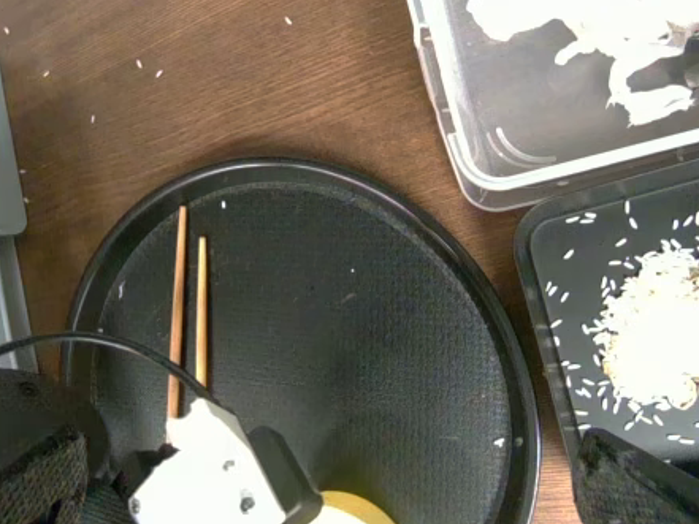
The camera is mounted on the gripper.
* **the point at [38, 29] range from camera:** 43.0 cm
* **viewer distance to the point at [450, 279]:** 32.6 cm
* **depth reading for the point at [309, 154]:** 35.8 cm
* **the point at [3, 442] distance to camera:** 15.2 cm
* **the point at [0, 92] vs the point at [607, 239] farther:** the point at [0, 92]
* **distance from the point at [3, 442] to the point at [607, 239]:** 30.4 cm
